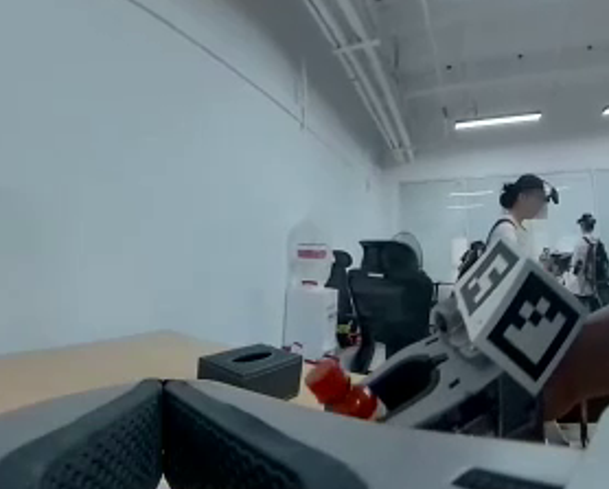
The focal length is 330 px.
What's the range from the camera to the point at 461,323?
Around 26.9 cm.

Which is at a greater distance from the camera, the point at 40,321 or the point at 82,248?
The point at 82,248.

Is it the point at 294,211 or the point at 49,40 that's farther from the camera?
The point at 294,211.

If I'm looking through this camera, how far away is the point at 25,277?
Around 70.6 cm.

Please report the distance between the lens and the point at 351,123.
Around 400.4 cm.

